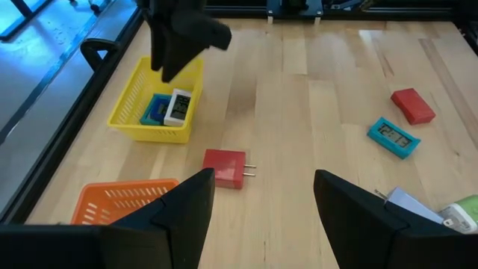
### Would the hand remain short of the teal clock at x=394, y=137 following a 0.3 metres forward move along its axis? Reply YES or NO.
NO.

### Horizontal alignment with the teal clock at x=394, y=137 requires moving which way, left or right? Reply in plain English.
To reach the teal clock at x=394, y=137, the hand has to go right.

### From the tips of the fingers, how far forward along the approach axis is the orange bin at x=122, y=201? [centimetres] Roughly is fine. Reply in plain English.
Depth-wise, along the approach, the orange bin at x=122, y=201 lies in front of the fingers by 16 centimetres.

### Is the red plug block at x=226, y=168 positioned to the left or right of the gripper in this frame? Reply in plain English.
From the hand's current position, the red plug block at x=226, y=168 is to the left.

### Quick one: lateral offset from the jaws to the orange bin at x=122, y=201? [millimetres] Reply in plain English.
The side-to-side move that centers the gripper on the orange bin at x=122, y=201 is 159 millimetres left.

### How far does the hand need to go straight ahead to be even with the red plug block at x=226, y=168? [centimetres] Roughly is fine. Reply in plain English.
Depth-wise, along the approach, the red plug block at x=226, y=168 lies in front of the fingers by 19 centimetres.

